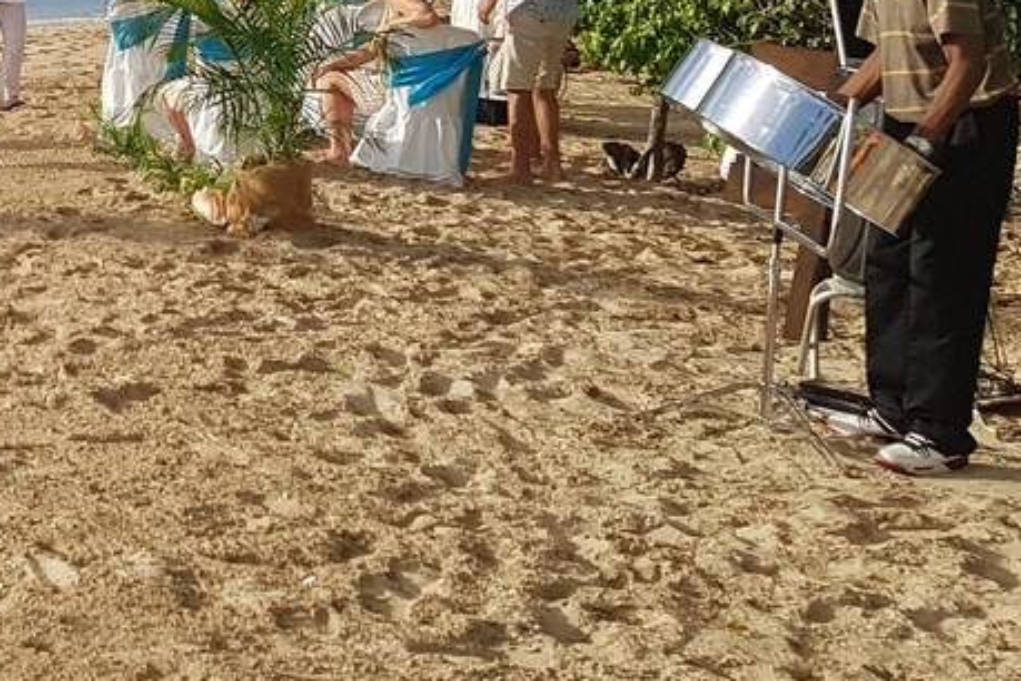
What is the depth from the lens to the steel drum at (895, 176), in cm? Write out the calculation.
Opposite edges: (908, 141), (867, 224)
Physical span across the view ≈ 22.2 cm
Span in the image = √((908 - 867)² + (224 - 141)²) = 93 px
Focal length ≈ 1750 px
Distance from the camera = focal length × physical span / span in the image = 1750 × 22.2 / 93 = 417.7 cm
